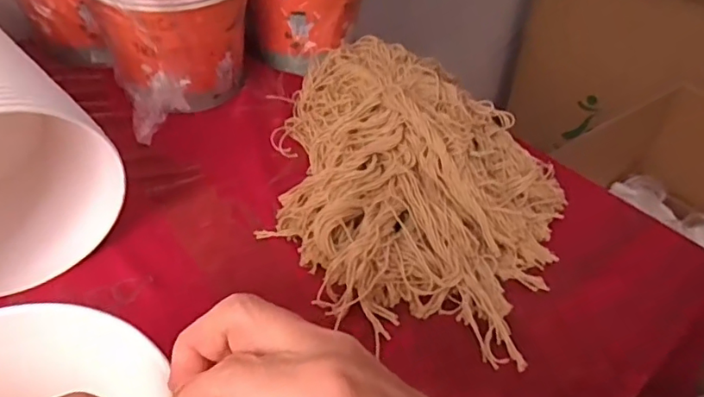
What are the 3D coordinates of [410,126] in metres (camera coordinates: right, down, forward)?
(0.055, -0.069, 0.530)

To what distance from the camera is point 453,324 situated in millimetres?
450

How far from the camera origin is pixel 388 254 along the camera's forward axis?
0.455 m

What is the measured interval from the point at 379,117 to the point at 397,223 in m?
0.122

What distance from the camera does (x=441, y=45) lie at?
2173mm

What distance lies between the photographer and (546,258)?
51.2 cm

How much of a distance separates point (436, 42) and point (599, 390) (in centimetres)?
196.7

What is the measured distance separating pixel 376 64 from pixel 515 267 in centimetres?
26.6

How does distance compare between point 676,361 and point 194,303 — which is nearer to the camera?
point 194,303

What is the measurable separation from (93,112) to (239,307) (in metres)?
0.507

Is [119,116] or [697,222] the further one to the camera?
[697,222]

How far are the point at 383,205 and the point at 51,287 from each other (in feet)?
0.927

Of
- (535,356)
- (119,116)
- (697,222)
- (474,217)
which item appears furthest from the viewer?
(697,222)

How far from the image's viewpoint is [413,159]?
53.2 cm

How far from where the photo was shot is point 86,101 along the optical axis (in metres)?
0.671

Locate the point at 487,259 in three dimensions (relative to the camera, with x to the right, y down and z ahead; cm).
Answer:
(11.7, 5.3, 48.1)

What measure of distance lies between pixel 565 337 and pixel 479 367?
76 mm

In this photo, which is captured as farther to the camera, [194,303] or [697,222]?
[697,222]

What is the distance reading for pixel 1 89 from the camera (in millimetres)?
400

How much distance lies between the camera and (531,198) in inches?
20.99

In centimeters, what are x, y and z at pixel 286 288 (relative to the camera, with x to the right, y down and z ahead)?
(-5.6, 7.6, 47.1)

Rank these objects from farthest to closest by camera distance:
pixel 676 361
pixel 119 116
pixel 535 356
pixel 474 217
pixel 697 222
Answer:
pixel 697 222, pixel 119 116, pixel 676 361, pixel 474 217, pixel 535 356

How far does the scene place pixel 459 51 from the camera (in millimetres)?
2091
